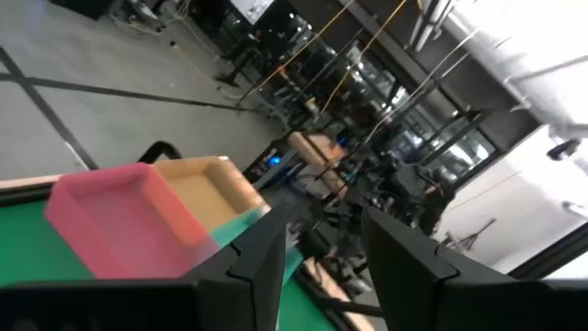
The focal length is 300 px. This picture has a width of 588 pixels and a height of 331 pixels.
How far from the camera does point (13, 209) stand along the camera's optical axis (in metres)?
0.413

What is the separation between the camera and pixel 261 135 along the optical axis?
4.335m

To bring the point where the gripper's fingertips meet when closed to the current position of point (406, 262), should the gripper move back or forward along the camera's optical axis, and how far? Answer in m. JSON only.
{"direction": "back", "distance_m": 0.038}

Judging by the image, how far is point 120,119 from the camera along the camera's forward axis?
2.155m

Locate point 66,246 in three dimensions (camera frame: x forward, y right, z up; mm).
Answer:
(430, -336, -114)

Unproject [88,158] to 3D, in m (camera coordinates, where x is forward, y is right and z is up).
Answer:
(1.697, -1.199, 0.056)

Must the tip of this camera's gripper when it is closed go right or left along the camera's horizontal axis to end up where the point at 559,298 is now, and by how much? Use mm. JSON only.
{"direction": "right", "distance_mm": 21}

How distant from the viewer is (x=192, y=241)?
0.588 m

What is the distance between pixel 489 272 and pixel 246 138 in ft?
12.606

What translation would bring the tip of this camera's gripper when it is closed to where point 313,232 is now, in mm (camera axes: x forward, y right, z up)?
(676, 34, -149)

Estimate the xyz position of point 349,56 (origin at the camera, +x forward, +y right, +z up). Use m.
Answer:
(4.454, 0.788, 1.677)

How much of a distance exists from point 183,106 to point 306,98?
209.7cm

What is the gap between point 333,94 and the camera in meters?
4.568

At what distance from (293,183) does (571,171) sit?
3.960 m

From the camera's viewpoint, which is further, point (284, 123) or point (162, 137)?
point (284, 123)

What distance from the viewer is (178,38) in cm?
454.4

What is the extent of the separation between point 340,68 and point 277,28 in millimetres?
1190

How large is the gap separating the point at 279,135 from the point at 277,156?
85.32 inches

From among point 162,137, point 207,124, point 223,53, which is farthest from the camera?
point 223,53

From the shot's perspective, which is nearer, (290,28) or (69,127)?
(69,127)

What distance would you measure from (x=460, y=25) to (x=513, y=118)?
1.676 metres

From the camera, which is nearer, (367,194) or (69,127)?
(367,194)

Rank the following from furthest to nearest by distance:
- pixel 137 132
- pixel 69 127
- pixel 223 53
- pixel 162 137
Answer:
pixel 223 53, pixel 162 137, pixel 137 132, pixel 69 127

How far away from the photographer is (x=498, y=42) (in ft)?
11.927

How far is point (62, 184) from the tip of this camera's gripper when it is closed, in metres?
0.467

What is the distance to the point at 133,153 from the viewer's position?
2.021m

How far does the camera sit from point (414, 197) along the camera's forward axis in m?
0.574
